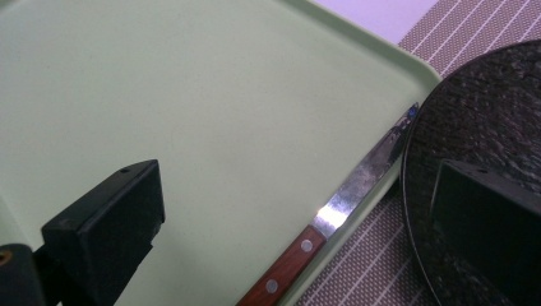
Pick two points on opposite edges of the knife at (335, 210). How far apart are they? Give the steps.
Physical span ≈ 1.3 cm
Endpoints: (327, 203), (345, 219)
Span in the image = √((345 - 327)² + (219 - 203)²) = 24 px
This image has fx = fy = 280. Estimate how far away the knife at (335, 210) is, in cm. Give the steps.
Distance = focal length × physical span / span in the image = 280 × 1.3 / 24 = 15.2 cm
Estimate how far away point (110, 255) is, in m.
0.07
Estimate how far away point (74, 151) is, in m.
0.20
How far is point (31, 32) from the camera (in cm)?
25.2
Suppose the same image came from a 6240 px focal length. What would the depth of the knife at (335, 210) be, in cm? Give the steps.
Distance = focal length × physical span / span in the image = 6240 × 1.3 / 24 = 338.0 cm
